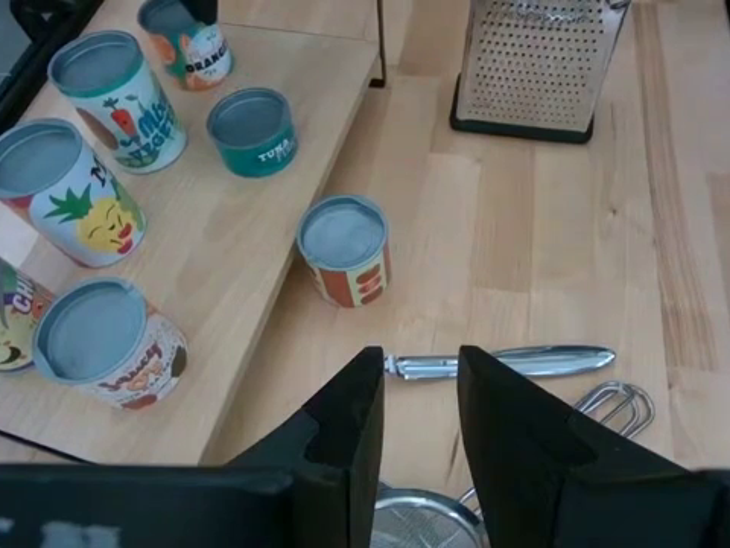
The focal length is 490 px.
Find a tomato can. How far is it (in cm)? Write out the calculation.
Pixel: (342, 230)
Edge pixels: (338, 195), (348, 306)
Size in pixels = √((348 − 338)² + (306 − 195)²) = 111 px
Real size ≈ 8.1 cm
Depth = focal length × real size / size in pixels = 490 × 8.1 / 111 = 35.8 cm
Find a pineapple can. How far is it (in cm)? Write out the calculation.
Pixel: (41, 172)
Edge pixels: (34, 225), (98, 160)
Size in pixels = √((98 − 34)² + (225 − 160)²) = 91 px
Real size ≈ 5.5 cm
Depth = focal length × real size / size in pixels = 490 × 5.5 / 91 = 29.6 cm
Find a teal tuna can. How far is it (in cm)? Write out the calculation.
Pixel: (248, 124)
Edge pixels: (241, 90), (262, 176)
Size in pixels = √((262 − 241)² + (176 − 90)²) = 89 px
Real size ≈ 7.2 cm
Depth = focal length × real size / size in pixels = 490 × 7.2 / 89 = 39.6 cm
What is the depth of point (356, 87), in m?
0.427
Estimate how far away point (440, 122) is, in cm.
46.2
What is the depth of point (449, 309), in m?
0.370
